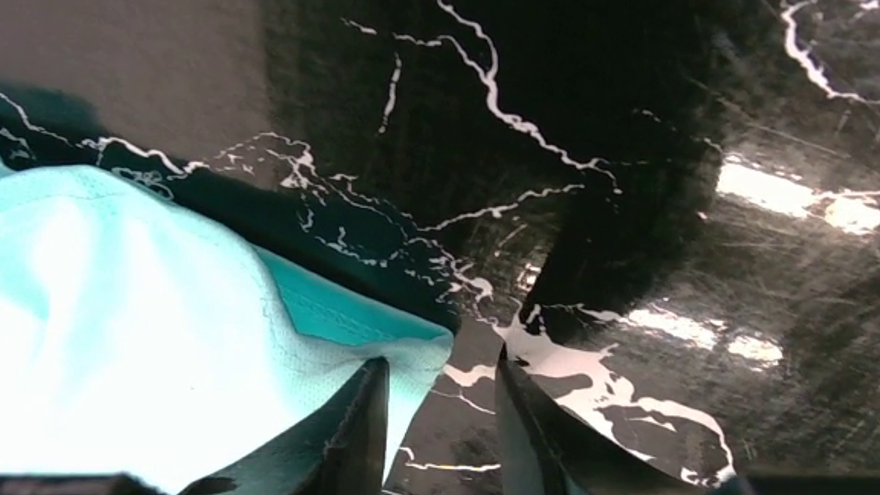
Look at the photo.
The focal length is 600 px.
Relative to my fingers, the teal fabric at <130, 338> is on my left.
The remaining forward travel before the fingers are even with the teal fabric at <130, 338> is 0.023 meters.
